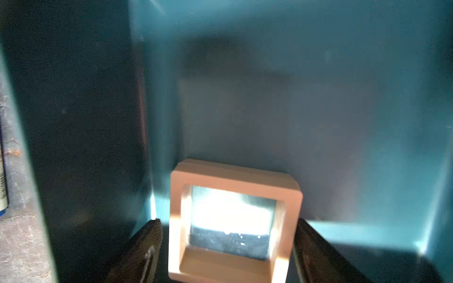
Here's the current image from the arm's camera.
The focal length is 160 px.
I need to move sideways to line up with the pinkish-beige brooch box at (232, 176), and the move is 0.5 cm to the right.
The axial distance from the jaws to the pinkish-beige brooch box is 0.8 cm.
